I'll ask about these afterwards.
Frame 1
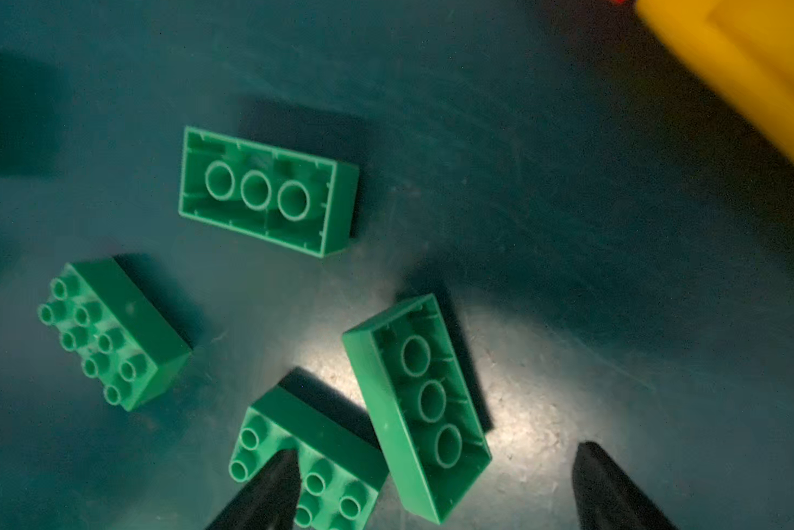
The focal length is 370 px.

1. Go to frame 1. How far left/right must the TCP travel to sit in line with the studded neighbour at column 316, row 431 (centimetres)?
Left: 4.3 cm.
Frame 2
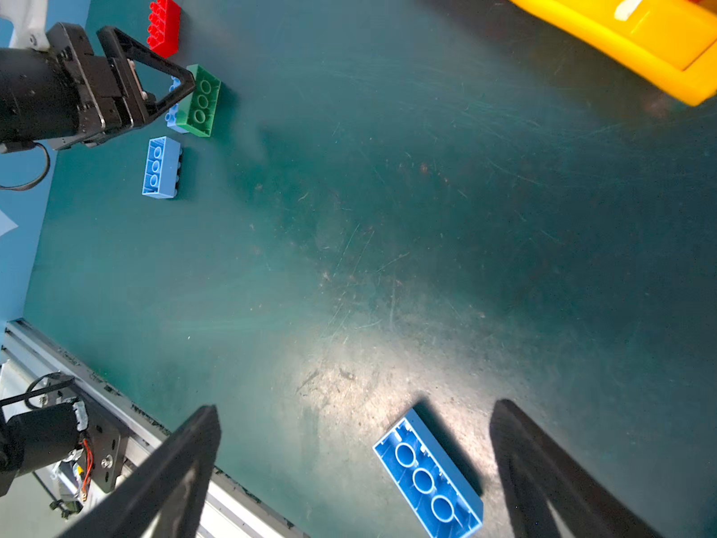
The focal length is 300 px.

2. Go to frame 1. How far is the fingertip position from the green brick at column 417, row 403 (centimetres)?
Around 3.1 cm.
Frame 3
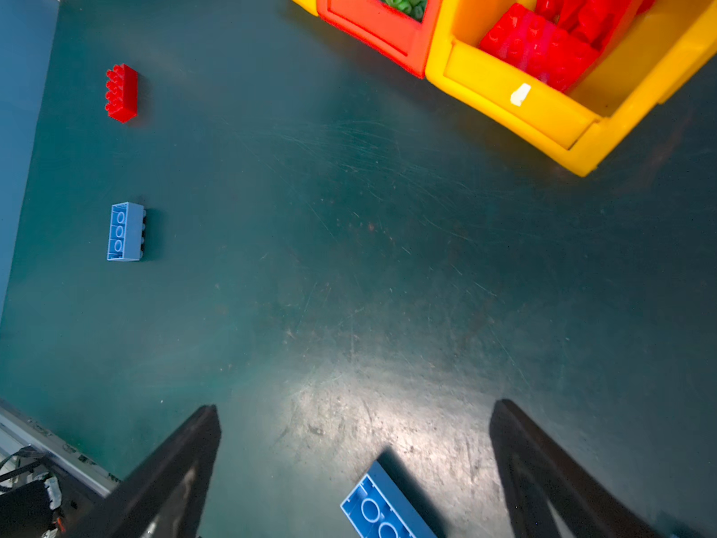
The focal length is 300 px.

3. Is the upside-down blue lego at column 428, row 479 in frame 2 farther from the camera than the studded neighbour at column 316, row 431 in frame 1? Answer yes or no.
Yes.
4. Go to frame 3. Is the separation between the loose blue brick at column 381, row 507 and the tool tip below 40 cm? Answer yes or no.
Yes.
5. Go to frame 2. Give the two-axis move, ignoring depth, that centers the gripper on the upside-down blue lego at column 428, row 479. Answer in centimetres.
Right: 5.7 cm and down: 11.9 cm.
